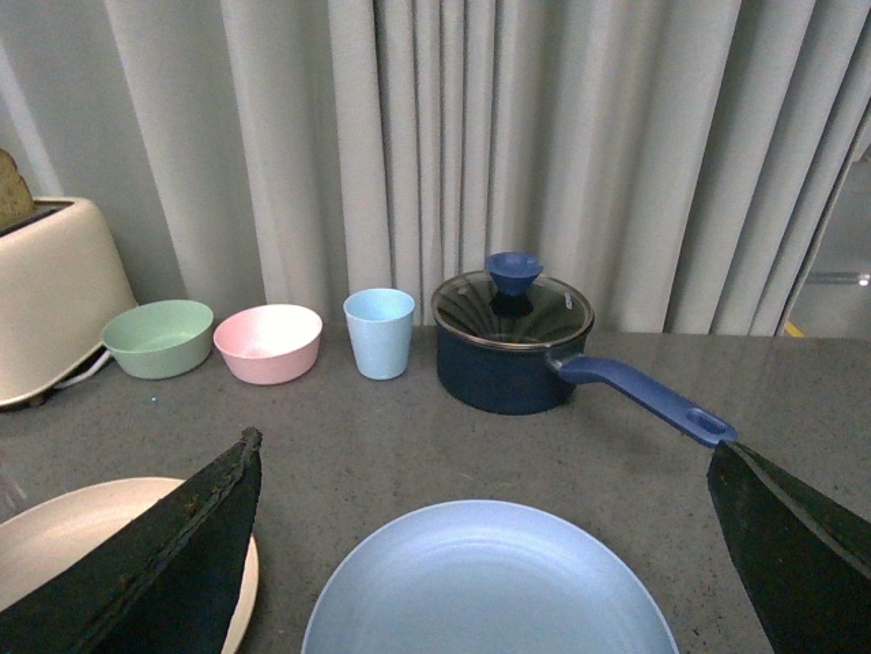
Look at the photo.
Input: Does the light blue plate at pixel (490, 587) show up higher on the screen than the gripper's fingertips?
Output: no
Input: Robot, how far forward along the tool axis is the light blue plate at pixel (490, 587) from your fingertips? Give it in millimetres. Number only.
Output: 161
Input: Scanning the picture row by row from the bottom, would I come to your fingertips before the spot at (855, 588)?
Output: no
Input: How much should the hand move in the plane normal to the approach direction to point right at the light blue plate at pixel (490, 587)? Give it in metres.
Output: right by 0.029, then down by 0.272
